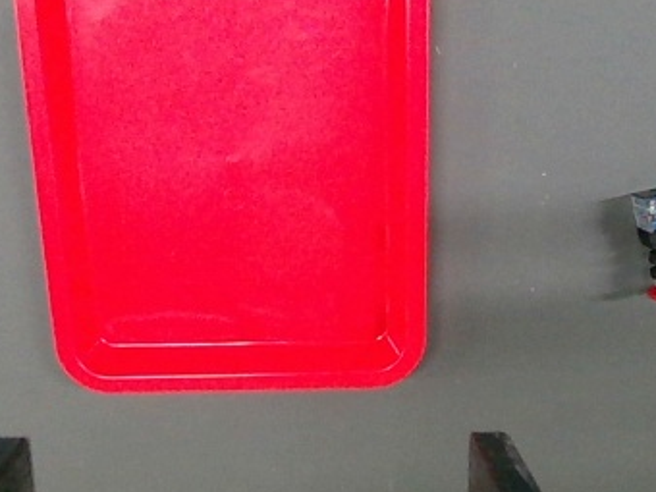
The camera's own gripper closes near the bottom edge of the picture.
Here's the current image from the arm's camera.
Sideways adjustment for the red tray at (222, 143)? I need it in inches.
To be in line with the red tray at (222, 143), the fingertips should slide 1.8in to the left.
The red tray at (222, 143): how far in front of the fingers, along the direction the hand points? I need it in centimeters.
The approach-axis offset between the TCP and the red tray at (222, 143) is 36.8cm.
